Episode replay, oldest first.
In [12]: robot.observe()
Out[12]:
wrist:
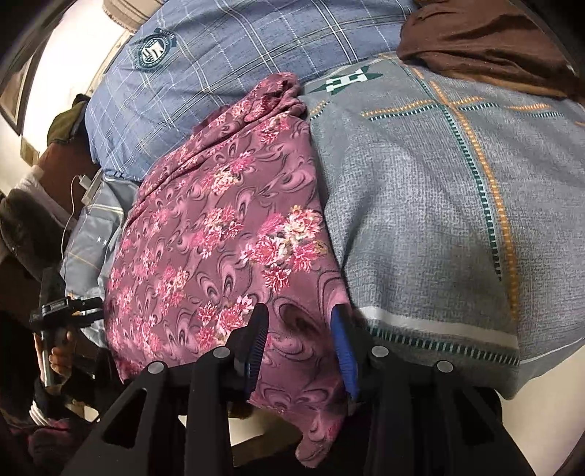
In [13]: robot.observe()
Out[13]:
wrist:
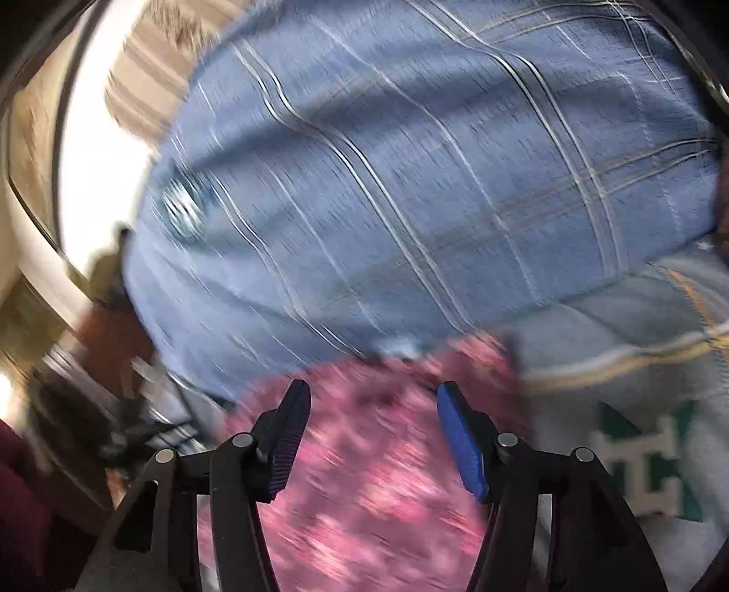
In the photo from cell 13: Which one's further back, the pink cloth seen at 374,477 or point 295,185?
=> point 295,185
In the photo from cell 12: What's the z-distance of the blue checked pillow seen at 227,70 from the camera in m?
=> 0.346
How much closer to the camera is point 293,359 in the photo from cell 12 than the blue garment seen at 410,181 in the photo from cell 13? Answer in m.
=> 0.077
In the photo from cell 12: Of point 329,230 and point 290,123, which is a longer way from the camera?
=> point 290,123
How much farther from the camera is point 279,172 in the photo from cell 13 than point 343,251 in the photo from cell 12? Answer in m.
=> 0.102
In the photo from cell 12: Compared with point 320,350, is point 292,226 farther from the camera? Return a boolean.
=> true
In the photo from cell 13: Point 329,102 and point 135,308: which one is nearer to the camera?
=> point 329,102
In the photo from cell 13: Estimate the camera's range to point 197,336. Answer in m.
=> 0.440
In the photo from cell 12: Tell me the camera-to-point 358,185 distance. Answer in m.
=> 0.134
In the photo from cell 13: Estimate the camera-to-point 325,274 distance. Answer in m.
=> 0.271
